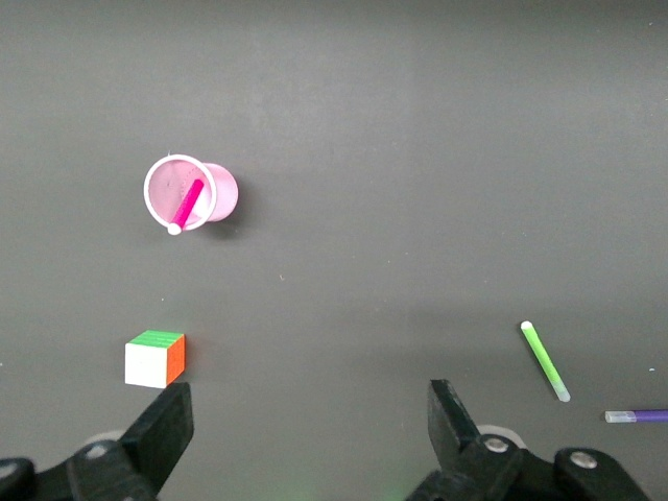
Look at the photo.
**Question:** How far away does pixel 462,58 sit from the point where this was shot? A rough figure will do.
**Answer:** 529 millimetres

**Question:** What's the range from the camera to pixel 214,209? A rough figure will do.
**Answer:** 486 millimetres

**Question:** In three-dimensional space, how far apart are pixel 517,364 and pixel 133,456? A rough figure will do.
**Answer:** 584 millimetres

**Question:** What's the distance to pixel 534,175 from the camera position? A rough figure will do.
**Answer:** 546 millimetres

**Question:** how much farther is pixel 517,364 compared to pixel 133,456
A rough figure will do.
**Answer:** 477 millimetres

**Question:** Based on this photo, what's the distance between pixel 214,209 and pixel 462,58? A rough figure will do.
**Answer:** 375 millimetres

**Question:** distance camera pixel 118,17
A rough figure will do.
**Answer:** 549 millimetres

